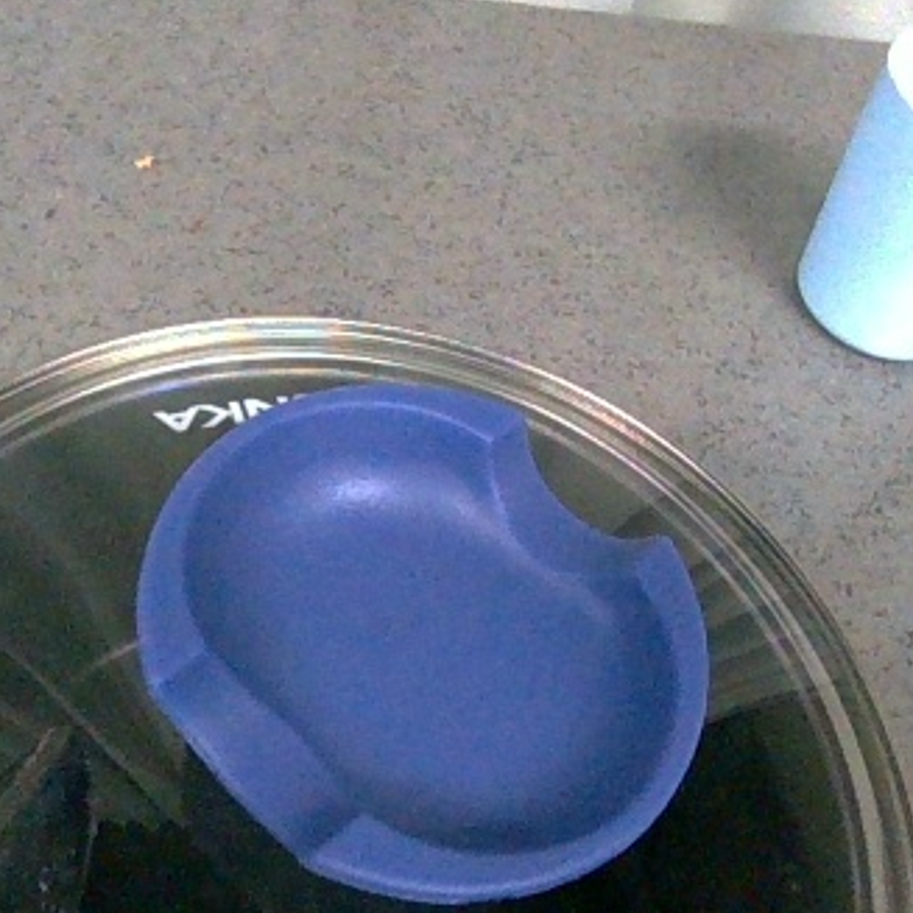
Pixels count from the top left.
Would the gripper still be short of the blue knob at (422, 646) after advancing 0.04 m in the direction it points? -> nope
